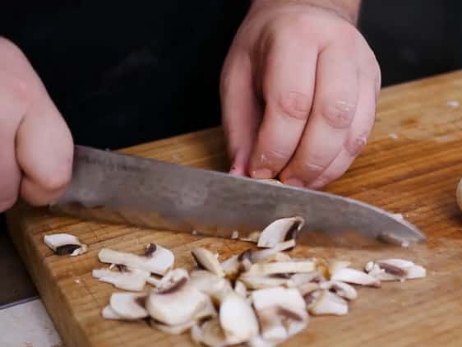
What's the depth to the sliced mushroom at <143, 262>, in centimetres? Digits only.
61
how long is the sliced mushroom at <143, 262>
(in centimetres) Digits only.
4
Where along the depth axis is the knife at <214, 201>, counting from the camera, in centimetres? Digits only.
64
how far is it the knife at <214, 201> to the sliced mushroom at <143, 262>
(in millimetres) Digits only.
54
